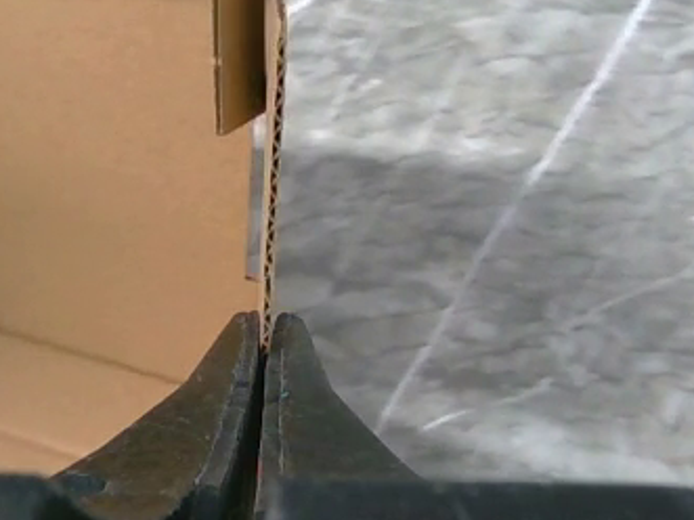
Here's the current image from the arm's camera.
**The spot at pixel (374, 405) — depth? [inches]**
Close to 11.1 in.

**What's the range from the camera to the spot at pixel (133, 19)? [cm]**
It's roughly 16.7 cm from the lens.

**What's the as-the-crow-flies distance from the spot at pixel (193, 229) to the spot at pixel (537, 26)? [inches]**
Best guess: 5.9 in.

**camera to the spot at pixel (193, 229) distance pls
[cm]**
I'd say 19.5 cm.

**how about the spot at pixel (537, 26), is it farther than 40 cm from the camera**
No.

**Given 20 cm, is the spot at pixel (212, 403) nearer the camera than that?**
Yes.

